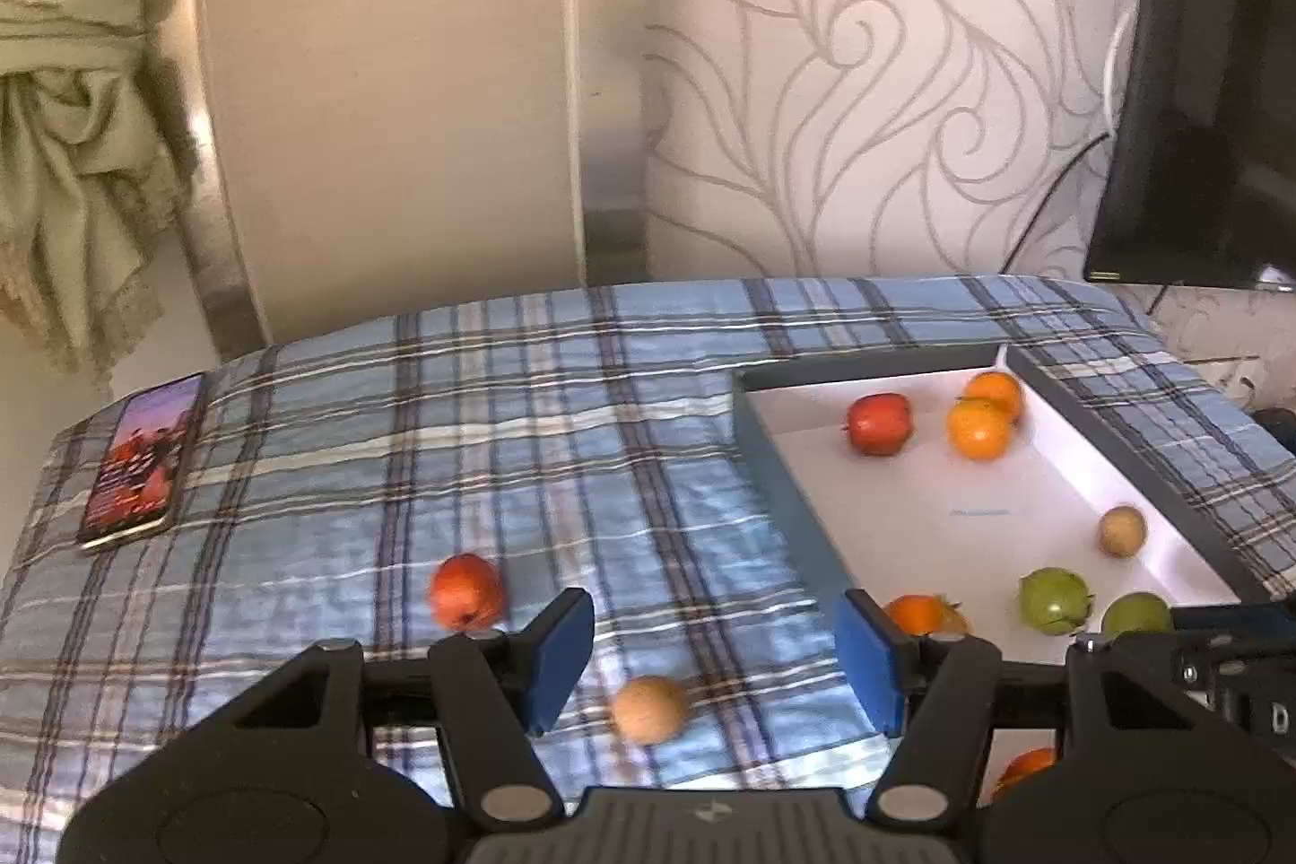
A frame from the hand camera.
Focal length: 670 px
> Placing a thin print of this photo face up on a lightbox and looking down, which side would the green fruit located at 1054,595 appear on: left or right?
Right.
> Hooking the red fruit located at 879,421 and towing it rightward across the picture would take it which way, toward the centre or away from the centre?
Away from the centre.
